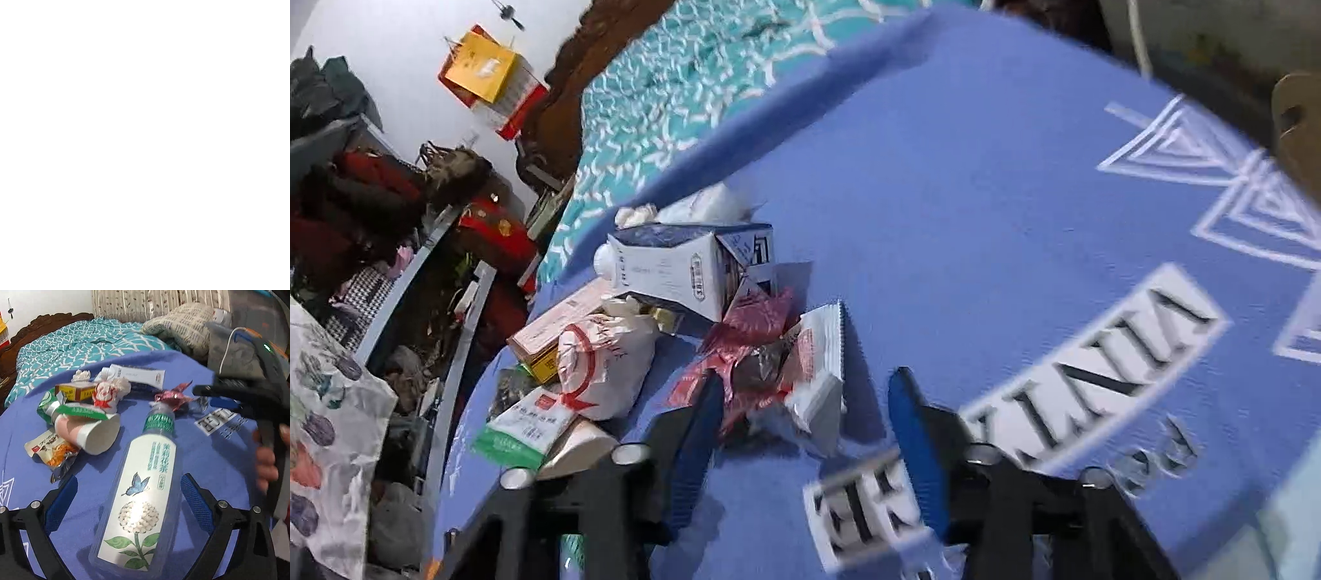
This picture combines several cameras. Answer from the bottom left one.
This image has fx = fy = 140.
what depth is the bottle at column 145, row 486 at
9.9 cm
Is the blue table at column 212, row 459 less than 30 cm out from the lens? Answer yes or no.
yes
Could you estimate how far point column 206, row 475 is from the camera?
17.0 cm
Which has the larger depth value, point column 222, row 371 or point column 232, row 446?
point column 222, row 371
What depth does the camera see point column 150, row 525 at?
7.9 cm
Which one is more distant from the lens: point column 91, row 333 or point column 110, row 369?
point column 91, row 333
